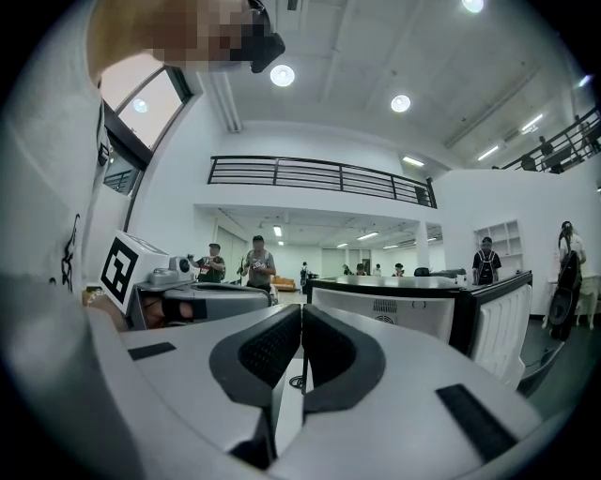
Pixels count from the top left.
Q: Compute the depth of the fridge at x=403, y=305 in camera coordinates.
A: 416mm
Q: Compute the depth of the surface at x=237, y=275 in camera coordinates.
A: 4708mm
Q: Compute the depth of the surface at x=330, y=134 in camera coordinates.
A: 3230mm
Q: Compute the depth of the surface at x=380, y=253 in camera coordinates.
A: 4537mm
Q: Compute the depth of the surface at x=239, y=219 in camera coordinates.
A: 4038mm
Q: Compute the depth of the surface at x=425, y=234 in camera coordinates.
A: 2801mm
